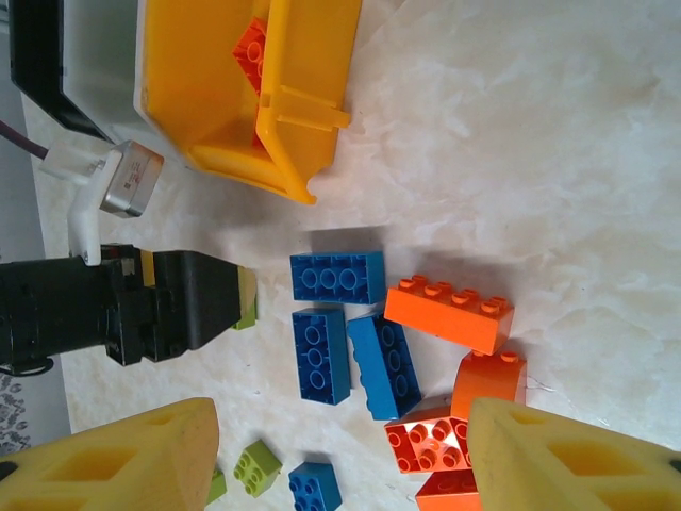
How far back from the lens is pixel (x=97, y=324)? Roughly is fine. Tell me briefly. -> 24 centimeters.
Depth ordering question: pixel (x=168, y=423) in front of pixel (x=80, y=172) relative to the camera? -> yes
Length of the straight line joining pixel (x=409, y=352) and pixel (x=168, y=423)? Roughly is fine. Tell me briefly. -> approx 21 centimeters
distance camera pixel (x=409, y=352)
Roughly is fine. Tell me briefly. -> The camera is 27 centimeters from pixel (x=409, y=352).
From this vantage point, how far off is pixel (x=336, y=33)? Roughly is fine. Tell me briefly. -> I'd estimate 25 centimeters.
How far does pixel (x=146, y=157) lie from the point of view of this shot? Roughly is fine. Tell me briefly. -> The camera is 26 centimeters from pixel (x=146, y=157).
